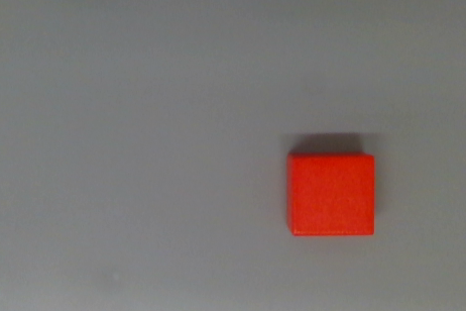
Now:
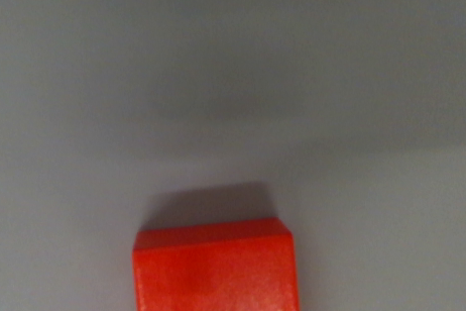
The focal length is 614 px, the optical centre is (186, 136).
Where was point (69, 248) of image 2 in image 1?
[252, 158]
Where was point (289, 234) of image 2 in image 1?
[372, 157]
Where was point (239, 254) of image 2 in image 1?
[345, 164]
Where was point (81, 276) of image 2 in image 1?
[257, 172]
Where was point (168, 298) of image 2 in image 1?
[308, 182]
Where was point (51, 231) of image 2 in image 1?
[244, 148]
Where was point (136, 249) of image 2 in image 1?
[293, 157]
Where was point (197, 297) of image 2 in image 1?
[322, 183]
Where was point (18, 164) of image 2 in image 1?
[231, 111]
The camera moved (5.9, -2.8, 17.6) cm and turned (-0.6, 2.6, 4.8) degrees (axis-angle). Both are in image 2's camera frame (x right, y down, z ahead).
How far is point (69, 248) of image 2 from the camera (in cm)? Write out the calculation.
Match in image 1: (252, 158)
Lens distortion: small
With the camera's turn undone = (252, 158) rotated by (0.6, -2.6, -4.8) degrees = (225, 147)
Parallax in x = 225 - 69 = 156 px
Pixels from centre = 225 - 186 = 39 px
Depth = (focal length * move right - pixels from centre * move ahead) / parallax = (614 * 5.9 - 39 * 17.6) / 156 = (3622.6 - 686.4) / 156 = 2936.2 / 156 = 18.8 cm
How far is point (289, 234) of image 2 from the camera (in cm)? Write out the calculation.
Match in image 1: (372, 157)
Lens distortion: small
With the camera's turn undone = (372, 157) rotated by (0.6, -2.6, -4.8) degrees = (343, 136)
Parallax in y = 136 - 234 = -98 px
Pixels from centre = 136 - 136 = 0 px
Depth = (focal length * move down - pixels from centre * move ahead) / parallax = (614 * (-2.8) - 0 * 17.6) / (-98) = (-1719.2 - 0) / (-98) = -1719.2 / (-98) = 17.5 cm
